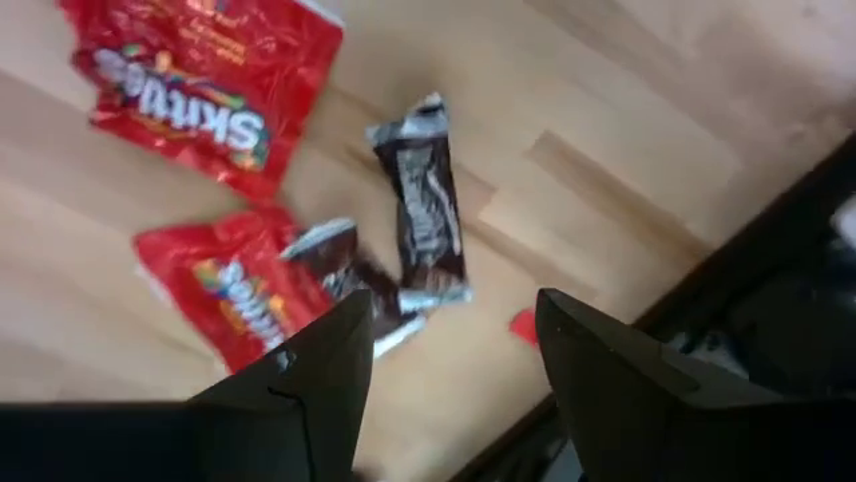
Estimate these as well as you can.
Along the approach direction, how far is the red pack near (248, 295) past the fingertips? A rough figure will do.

About 7 cm

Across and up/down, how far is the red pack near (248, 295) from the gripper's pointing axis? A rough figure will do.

9 cm left, then 3 cm down

